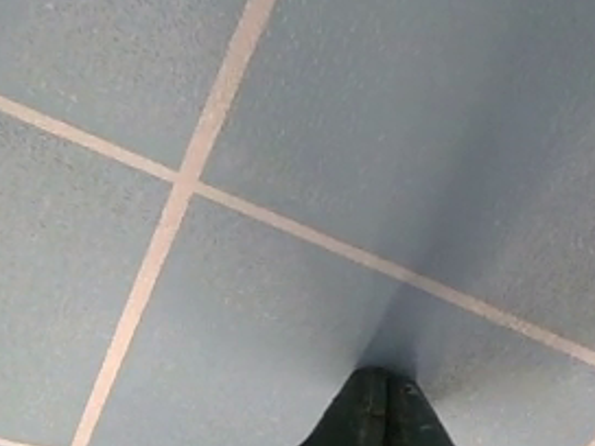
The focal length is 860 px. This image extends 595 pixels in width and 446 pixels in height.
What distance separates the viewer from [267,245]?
5.16 inches

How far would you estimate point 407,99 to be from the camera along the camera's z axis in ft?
0.359

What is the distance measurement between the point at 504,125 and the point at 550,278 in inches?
1.08

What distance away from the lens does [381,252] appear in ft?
0.416

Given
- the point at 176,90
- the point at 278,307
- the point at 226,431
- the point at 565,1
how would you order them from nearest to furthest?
the point at 565,1 < the point at 176,90 < the point at 278,307 < the point at 226,431

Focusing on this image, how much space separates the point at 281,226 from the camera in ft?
0.420

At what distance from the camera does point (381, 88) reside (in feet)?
0.359

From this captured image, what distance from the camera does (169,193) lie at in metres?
0.129

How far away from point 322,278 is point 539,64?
49 millimetres

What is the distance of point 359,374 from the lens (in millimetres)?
141

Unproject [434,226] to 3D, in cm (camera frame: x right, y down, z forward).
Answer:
(2.0, 0.0, 12.1)

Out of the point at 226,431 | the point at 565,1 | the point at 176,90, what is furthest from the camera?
the point at 226,431

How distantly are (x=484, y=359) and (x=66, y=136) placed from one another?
0.237ft

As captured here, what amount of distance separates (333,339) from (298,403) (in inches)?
0.75

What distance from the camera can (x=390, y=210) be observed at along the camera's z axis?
0.121m

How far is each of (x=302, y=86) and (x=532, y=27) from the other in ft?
0.099

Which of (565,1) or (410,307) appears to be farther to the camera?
(410,307)

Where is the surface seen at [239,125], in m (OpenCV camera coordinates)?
(-0.007, -0.013, 0.118)

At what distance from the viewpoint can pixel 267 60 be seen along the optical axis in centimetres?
11.1

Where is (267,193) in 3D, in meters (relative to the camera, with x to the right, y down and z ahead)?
(-0.004, -0.004, 0.125)

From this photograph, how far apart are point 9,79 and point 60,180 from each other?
0.017 metres

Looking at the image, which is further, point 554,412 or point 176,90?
point 554,412

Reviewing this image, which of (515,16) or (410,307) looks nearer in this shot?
(515,16)
